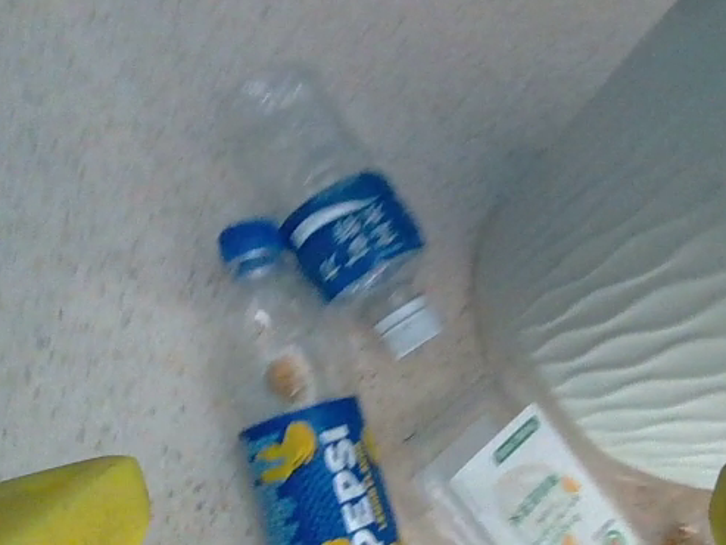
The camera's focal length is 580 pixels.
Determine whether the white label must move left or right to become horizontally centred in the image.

Left

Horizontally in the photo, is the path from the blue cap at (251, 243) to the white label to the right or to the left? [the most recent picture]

Right

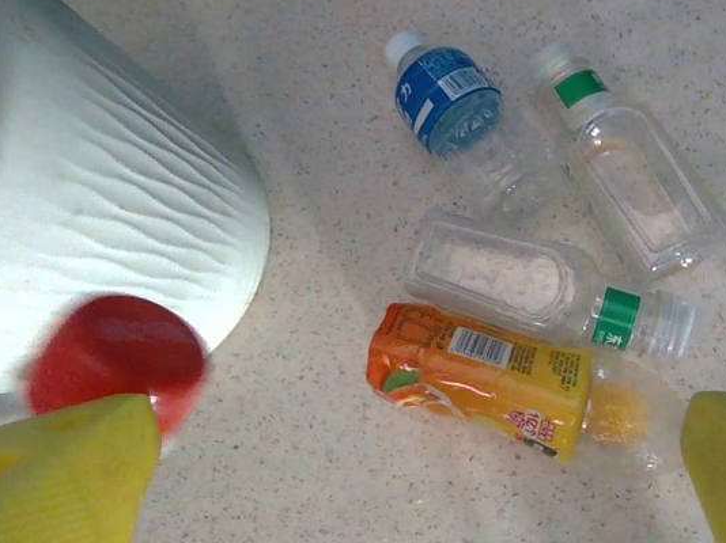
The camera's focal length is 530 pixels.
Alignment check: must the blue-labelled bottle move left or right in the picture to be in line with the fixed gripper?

Left

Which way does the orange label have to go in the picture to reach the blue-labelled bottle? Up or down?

Up

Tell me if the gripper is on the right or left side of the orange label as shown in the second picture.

Left

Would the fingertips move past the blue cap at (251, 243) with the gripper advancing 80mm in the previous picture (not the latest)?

No

